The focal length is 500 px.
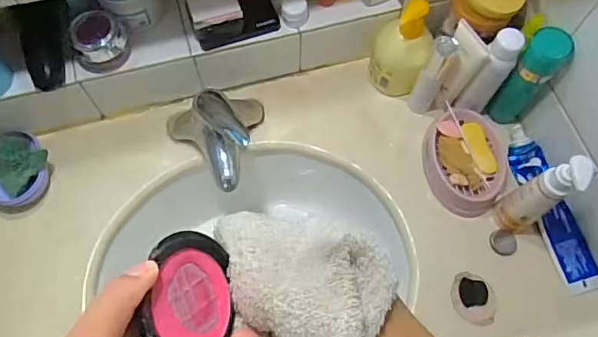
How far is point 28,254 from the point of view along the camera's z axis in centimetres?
66.4

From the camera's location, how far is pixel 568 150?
0.688 meters

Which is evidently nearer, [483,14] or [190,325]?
[190,325]

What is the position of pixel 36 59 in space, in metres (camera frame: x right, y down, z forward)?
(-0.320, -0.133, 0.603)

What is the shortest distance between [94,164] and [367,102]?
41.3 cm

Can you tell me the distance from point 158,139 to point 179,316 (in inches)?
20.63

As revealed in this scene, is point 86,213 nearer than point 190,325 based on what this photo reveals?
No

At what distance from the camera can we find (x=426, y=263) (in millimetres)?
664

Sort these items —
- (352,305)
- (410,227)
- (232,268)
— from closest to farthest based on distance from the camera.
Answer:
(352,305) < (232,268) < (410,227)

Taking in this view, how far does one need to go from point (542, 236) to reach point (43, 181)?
2.225 feet

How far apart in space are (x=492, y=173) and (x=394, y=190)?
5.30 inches

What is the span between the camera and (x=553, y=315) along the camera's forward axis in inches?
25.07

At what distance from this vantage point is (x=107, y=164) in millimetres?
713

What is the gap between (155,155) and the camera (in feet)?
2.353

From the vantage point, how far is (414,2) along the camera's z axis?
0.622 m

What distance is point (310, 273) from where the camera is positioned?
0.245 meters

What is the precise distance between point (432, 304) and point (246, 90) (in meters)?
0.405

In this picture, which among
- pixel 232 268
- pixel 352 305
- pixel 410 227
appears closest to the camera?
pixel 352 305

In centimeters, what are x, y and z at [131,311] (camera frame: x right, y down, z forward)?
(-6.8, 5.8, 20.6)

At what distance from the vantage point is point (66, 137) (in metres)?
0.719

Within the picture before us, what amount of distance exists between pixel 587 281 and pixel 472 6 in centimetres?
39.1

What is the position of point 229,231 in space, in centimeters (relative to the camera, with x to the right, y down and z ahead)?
(-3.9, 3.5, 27.7)

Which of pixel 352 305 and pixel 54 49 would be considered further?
pixel 54 49
